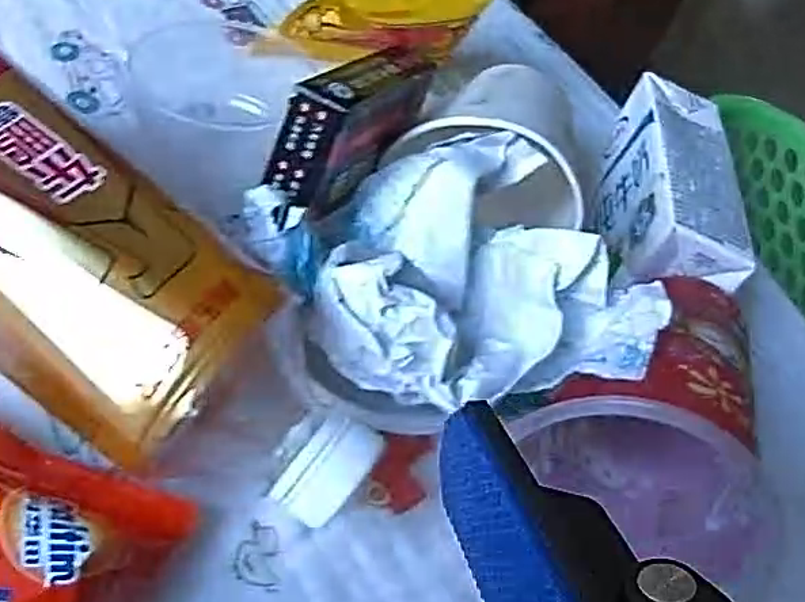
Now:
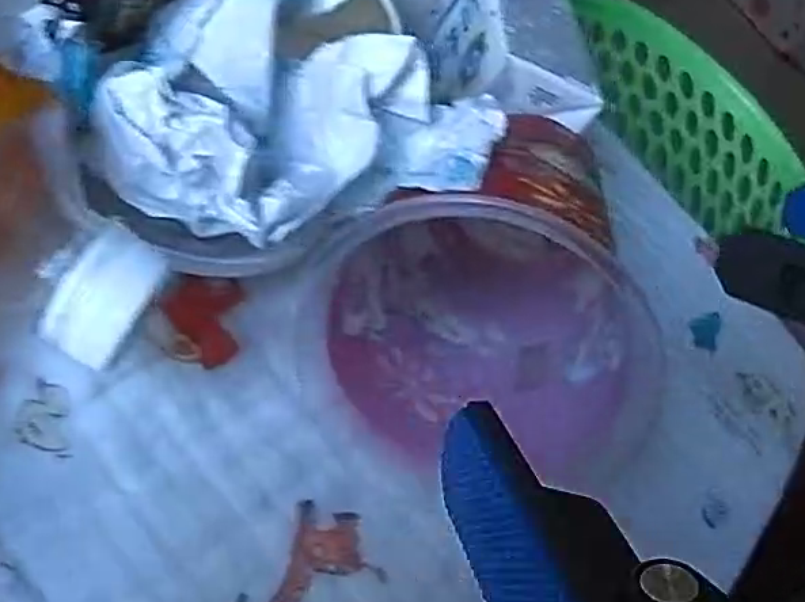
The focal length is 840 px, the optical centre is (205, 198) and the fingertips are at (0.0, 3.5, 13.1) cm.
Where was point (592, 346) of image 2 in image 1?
[726, 499]
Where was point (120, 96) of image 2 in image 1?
[342, 287]
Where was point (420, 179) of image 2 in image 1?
[595, 364]
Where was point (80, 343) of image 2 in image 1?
[306, 509]
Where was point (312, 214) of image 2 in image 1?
[502, 395]
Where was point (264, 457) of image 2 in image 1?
[439, 593]
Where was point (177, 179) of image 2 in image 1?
[389, 362]
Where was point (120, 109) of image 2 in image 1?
[342, 298]
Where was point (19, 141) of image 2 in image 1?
[260, 338]
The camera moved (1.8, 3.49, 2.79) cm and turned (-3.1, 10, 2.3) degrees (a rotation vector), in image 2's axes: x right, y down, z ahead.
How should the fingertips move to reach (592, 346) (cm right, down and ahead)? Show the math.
In image 1: (726, 499)
Lens distortion: too large to triangulate
Estimated depth ≈ 21.1 cm
Right of the camera ≈ 10.6 cm
Down from the camera ≈ 4.1 cm
Offset = (right, down, depth) - fingertips = (10.6, 4.1, 21.1) - (0.0, 3.5, 13.1) = (10.6, 0.6, 8.0) cm
Between the fingers? no
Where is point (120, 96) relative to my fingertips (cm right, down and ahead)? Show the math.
In image 1: (342, 287)
Lens distortion: small
With the camera's turn undone = (342, 287) rotated by (3.1, -10, -2.3) degrees = (196, 238)
Parallax in y = 238 - 96 = 142 px
Pixels from centre = 238 - 198 = 40 px
Depth = (focal length × move down - pixels from centre × move ahead) / parallax = (840 × 3.49 - 40 × 2.79) / 142 = (2931.6 - 111.6) / 142 = 2820 / 142 = 19.9 cm
Right of the camera = (x - centre x) × depth / focal length = (120 - 205) × 19.9 / 840 = -2.0 cm
Down from the camera = (y - centre y) × depth / focal length = (96 - 198) × 19.9 / 840 = -2.4 cm
Offset = (right, down, depth) - fingertips = (-2.0, -2.4, 19.9) - (0.0, 3.5, 13.1) = (-2.0, -5.9, 6.8) cm
Between the fingers? no
